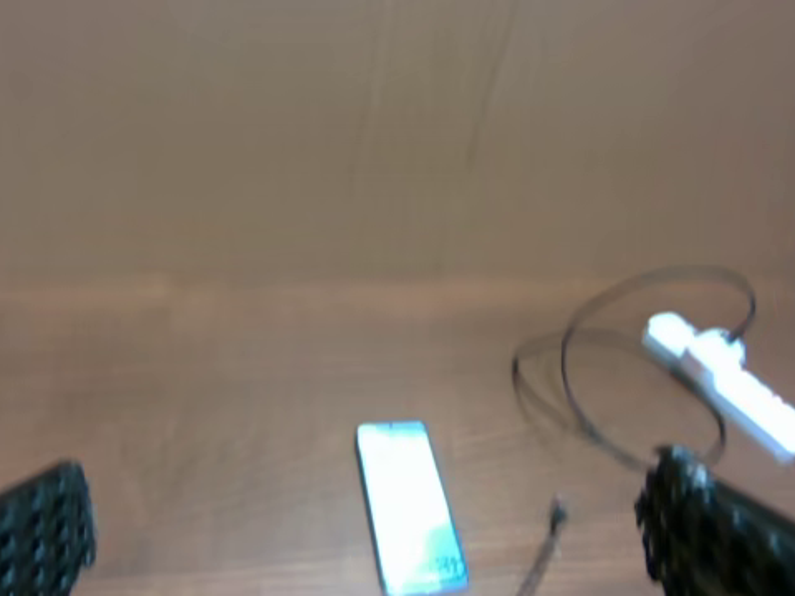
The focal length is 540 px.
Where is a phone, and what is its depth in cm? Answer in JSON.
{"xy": [413, 532], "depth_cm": 47.6}
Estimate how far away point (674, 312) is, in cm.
77.5
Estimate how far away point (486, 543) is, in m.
0.48
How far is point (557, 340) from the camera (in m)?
0.70
